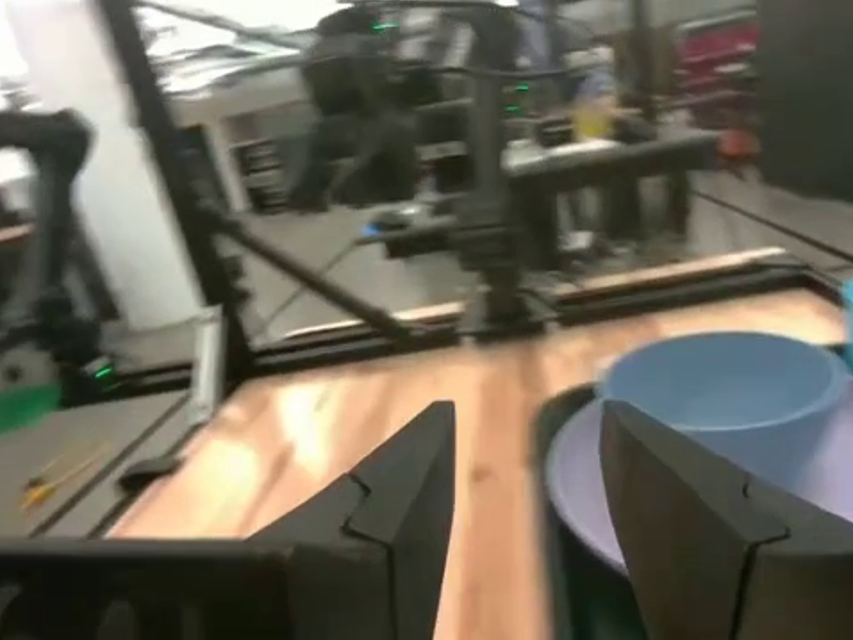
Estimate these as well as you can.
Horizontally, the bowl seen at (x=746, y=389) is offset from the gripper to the right.
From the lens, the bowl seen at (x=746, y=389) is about 17 in away.
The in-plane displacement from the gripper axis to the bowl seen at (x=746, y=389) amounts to 8 in to the right and 6 in down.
